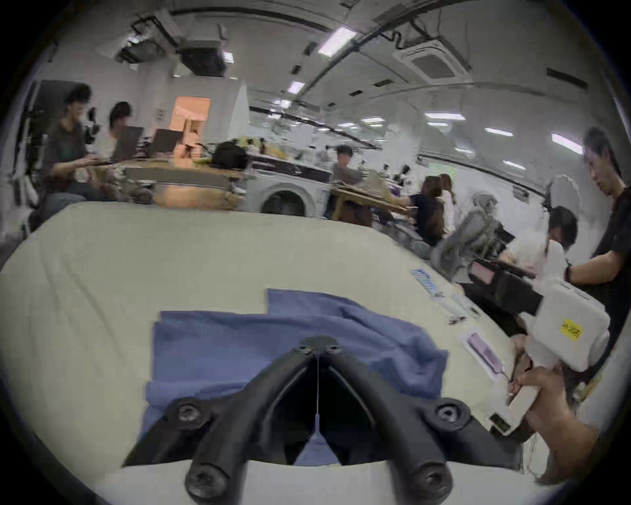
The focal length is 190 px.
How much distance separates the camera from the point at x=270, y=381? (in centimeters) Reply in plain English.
In camera coordinates, the point at x=270, y=381 has a depth of 6.8 cm.
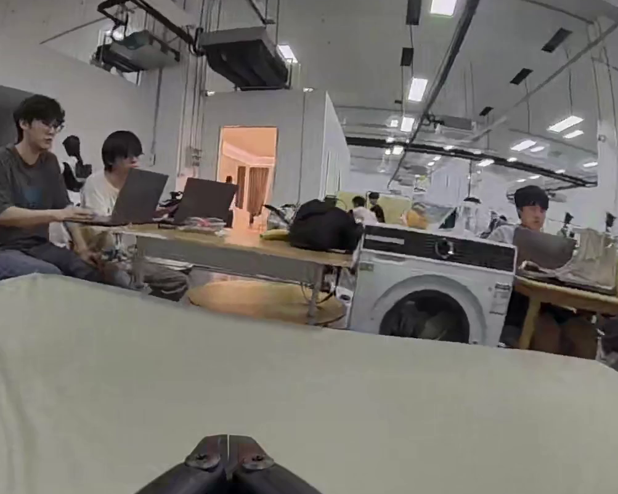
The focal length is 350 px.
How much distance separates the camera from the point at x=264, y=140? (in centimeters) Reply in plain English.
In camera coordinates, the point at x=264, y=140 has a depth of 640.1 cm.
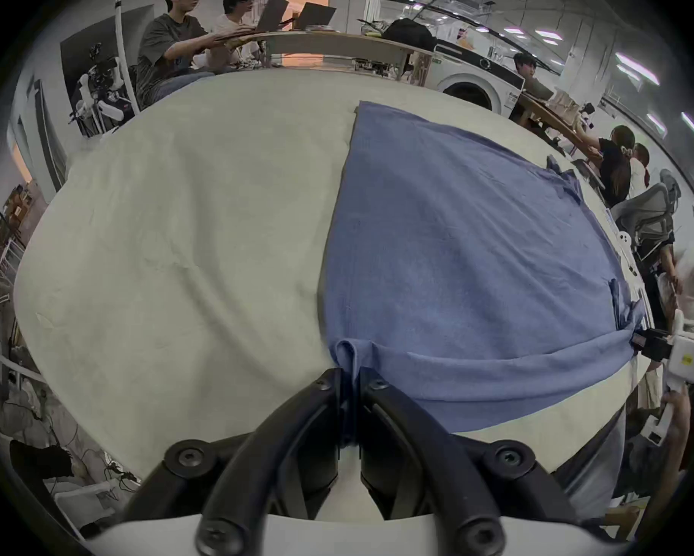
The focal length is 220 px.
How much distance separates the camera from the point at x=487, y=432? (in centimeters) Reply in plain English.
In camera coordinates, the point at x=487, y=432 has a depth of 13.4 cm.
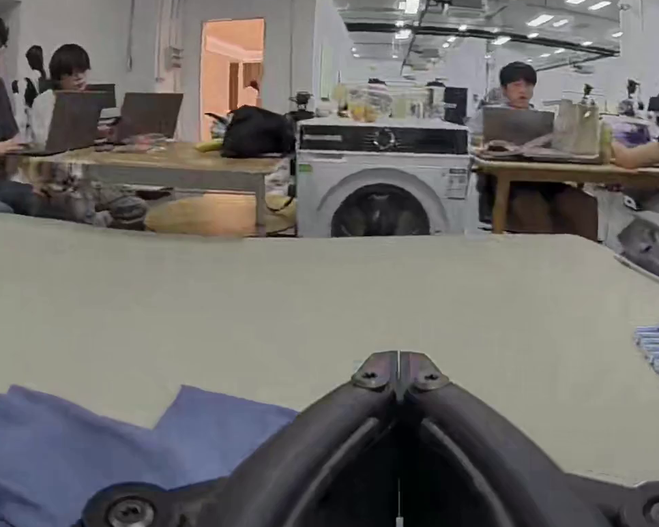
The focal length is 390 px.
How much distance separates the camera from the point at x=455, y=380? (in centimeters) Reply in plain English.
In camera coordinates, the point at x=455, y=380 has a depth of 45.9 cm.
